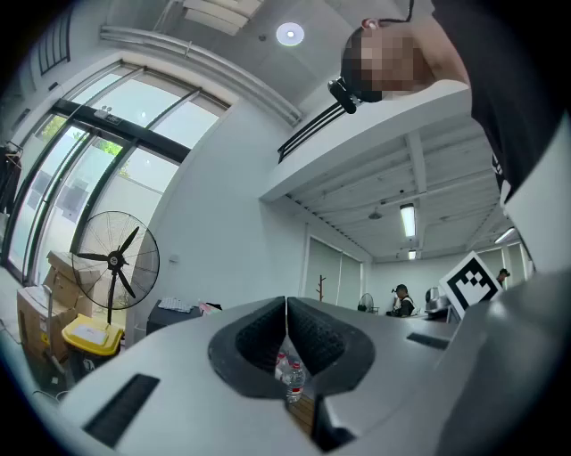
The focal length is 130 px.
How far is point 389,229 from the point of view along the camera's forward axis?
11.105ft

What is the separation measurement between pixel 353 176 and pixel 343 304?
13.300ft

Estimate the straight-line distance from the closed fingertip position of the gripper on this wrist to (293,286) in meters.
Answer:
2.879

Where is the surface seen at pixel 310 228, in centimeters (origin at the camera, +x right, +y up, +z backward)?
(62.4, -2.1, -338.8)

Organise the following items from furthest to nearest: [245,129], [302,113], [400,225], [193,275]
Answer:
[302,113], [400,225], [245,129], [193,275]

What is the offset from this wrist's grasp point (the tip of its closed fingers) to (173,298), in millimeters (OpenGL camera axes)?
(-1245, -731, -1007)

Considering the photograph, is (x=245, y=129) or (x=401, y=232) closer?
(x=245, y=129)

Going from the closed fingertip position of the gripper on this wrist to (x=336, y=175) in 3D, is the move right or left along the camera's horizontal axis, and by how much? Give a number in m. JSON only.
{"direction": "right", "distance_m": 0.849}

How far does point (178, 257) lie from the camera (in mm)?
1543

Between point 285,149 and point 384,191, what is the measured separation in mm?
2452

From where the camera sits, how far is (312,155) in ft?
5.383

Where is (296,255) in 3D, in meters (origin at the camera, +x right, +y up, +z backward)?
(0.228, -0.615, -2.946)

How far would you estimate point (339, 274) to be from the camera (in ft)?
13.418

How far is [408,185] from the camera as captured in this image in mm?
1892

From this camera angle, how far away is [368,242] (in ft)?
14.986

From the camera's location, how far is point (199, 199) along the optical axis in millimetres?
1876

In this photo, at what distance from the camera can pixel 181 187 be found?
5.622 ft

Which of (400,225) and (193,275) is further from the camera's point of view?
(400,225)

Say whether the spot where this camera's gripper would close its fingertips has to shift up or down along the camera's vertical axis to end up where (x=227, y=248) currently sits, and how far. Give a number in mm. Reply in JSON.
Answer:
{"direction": "down", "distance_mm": 274}

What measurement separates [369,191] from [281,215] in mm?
1848

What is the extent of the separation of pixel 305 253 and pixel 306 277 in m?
0.610

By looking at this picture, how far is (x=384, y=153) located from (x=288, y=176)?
4.833 ft

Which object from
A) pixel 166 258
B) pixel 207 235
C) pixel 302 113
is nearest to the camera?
pixel 166 258

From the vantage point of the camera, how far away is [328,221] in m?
3.677

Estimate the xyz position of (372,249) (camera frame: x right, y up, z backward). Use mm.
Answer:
(3718, -963, -5207)

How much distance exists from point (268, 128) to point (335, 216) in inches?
119.68
